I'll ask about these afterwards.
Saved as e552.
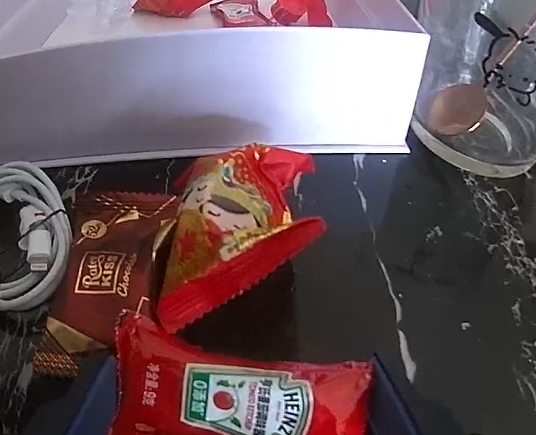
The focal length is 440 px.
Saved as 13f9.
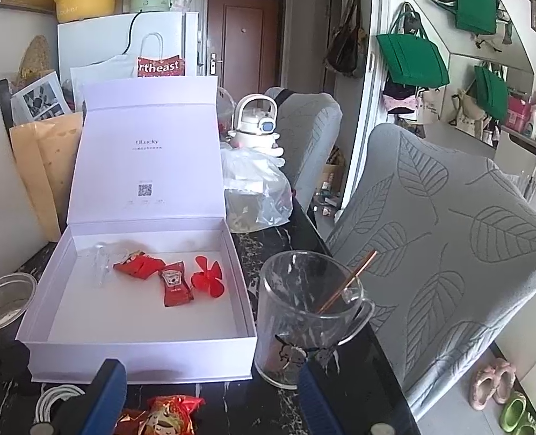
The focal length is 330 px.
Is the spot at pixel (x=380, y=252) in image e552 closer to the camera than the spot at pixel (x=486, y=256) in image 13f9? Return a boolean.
True
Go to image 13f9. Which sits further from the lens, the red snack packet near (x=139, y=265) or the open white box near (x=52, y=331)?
The red snack packet.
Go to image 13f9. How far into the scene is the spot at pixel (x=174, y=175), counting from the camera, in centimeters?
Approx. 46.3 centimeters.
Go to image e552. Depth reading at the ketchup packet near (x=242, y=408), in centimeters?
Approx. 10.4 centimeters.
